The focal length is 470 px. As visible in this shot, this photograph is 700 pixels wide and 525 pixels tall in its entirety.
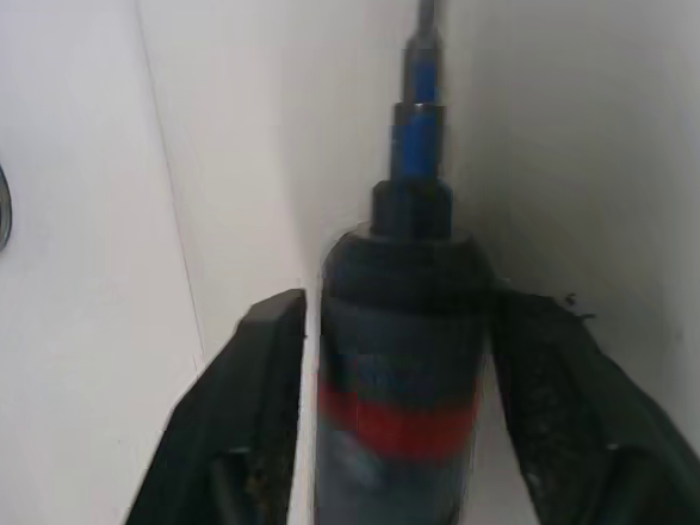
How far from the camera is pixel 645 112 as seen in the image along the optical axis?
3.13 inches

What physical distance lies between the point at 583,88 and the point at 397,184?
1.47 inches

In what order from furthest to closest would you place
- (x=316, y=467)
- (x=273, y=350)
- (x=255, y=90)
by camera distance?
(x=255, y=90) > (x=316, y=467) > (x=273, y=350)

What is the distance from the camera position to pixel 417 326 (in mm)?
80

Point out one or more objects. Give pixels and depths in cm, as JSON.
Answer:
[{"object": "electric screwdriver", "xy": [407, 365], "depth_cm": 8.2}]

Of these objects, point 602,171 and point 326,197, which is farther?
point 326,197

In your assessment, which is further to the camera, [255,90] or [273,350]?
[255,90]

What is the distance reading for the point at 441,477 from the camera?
8.8 cm

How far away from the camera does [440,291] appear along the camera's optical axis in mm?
81

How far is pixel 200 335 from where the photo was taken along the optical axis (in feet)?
0.52

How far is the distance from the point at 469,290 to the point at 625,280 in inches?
1.13

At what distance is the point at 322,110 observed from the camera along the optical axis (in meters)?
0.11

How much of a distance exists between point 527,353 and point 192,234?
112 millimetres

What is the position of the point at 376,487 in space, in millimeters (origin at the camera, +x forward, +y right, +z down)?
(88, 5, 42)

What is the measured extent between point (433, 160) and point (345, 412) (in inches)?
2.00

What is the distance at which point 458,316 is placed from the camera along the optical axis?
82 millimetres

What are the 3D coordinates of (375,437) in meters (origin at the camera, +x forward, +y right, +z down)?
(0.086, 0.005, 0.032)

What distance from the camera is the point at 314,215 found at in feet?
0.39
